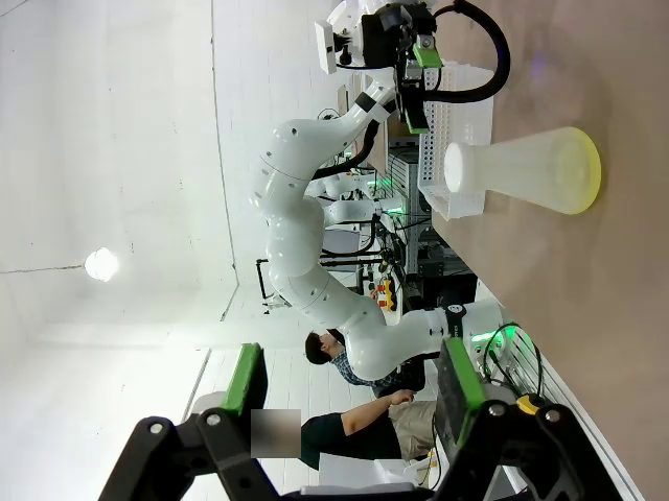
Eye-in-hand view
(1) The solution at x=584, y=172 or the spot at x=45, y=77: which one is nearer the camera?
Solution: the solution at x=584, y=172
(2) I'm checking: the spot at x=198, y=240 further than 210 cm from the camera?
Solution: yes
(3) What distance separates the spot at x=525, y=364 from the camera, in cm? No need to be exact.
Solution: approximately 76 cm
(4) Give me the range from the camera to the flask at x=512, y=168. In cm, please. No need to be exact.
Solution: approximately 36 cm
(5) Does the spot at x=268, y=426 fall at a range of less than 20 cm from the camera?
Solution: yes
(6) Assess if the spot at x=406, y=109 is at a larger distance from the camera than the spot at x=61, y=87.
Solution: no
